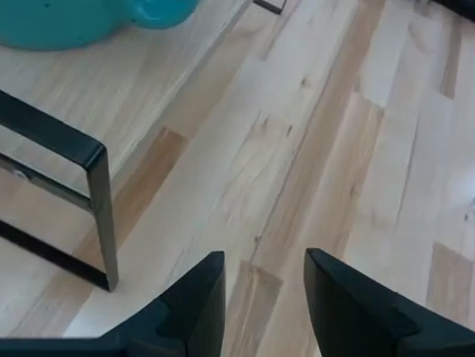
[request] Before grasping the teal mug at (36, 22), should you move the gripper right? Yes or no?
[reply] No.
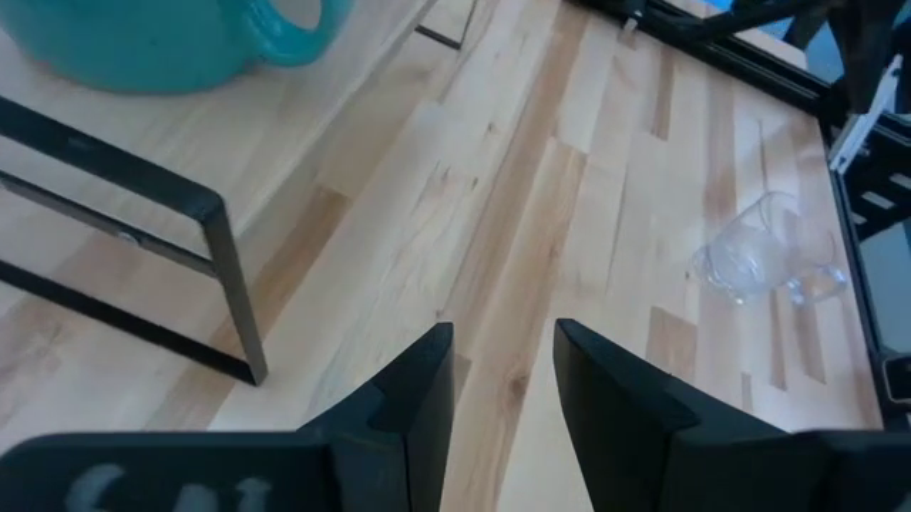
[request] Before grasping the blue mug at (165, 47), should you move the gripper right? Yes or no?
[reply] No.
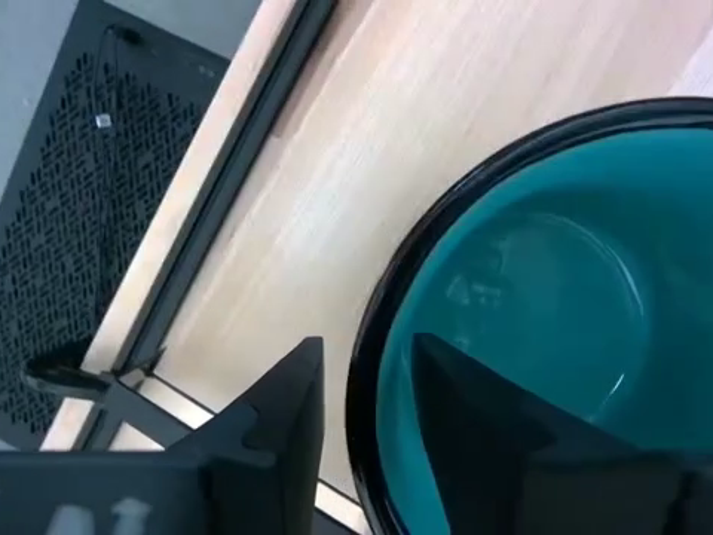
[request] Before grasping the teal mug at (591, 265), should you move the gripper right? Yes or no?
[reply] Yes.
